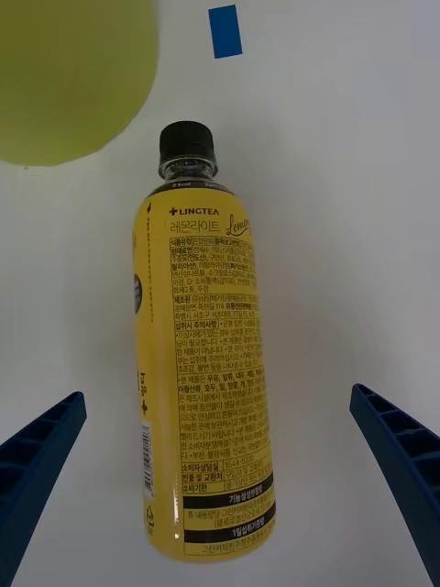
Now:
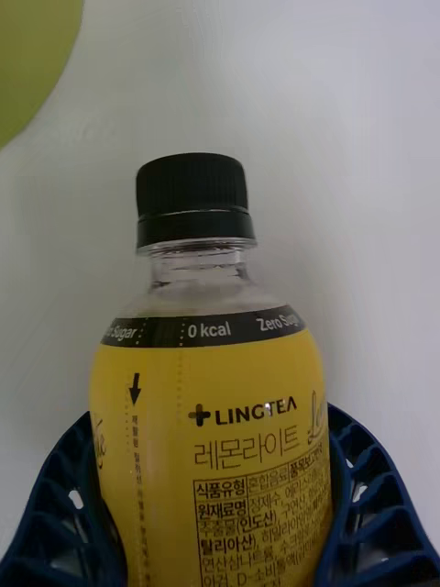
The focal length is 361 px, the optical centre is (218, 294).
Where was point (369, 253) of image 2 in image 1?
[311, 196]
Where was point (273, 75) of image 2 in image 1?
[255, 104]
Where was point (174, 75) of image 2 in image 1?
[201, 106]
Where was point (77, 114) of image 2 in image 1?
[151, 127]
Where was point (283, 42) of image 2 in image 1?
[261, 87]
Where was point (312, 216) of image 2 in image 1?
[276, 176]
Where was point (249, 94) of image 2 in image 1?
[241, 114]
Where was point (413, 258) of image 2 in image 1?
[339, 199]
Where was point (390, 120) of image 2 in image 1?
[323, 123]
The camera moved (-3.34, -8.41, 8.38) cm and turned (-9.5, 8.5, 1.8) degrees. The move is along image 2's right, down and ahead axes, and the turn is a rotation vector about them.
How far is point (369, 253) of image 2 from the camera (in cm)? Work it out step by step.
Same point in image 1: (311, 196)
Lens distortion: small
Without the rotation = (311, 196) rotated by (9.5, -8.5, -1.8) degrees = (255, 129)
Parallax in y = 129 − 253 = -124 px
Pixels from centre = 129 − 294 = -165 px
Depth = (focal length × move down − pixels from centre × move ahead) ÷ parallax = (361 × (-8.41) − (-165) × 8.38) ÷ (-124) = (-3036.01 − (-1382.7)) ÷ (-124) = -1653.31 ÷ (-124) = 13.3 cm
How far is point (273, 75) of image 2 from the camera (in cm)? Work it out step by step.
Same point in image 1: (255, 104)
Lens distortion: small
Without the rotation = (255, 104) rotated by (9.5, -8.5, -1.8) degrees = (195, 20)
Parallax in x = 195 − 273 = -78 px
Pixels from centre = 195 − 218 = -23 px
Depth = (focal length × move right − pixels from centre × move ahead) ÷ parallax = (361 × (-3.34) − (-23) × 8.38) ÷ (-78) = (-1205.74 − (-192.74)) ÷ (-78) = -1013 ÷ (-78) = 13.0 cm
